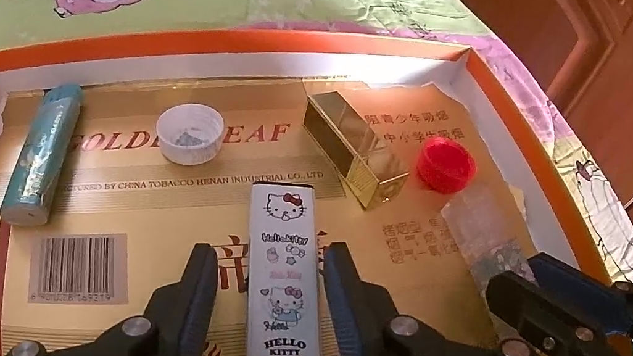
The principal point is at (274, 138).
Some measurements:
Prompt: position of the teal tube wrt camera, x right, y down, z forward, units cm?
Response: -9.8, 1.2, 13.1

